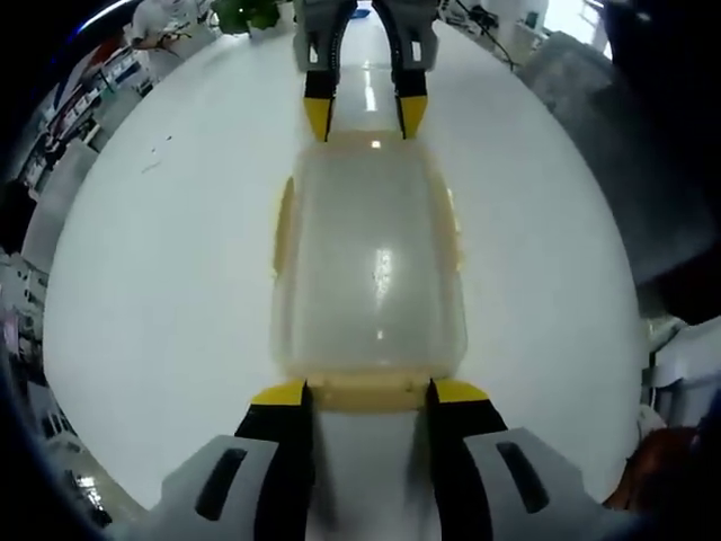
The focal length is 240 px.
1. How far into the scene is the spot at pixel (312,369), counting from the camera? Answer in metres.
~0.117 metres
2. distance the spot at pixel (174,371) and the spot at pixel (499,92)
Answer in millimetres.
~493 millimetres
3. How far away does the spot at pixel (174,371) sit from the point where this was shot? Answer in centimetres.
~12.3 centimetres
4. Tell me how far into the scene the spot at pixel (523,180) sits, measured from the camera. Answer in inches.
~6.8 inches
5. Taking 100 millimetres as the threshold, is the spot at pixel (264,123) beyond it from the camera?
Yes
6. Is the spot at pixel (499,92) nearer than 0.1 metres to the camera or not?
No
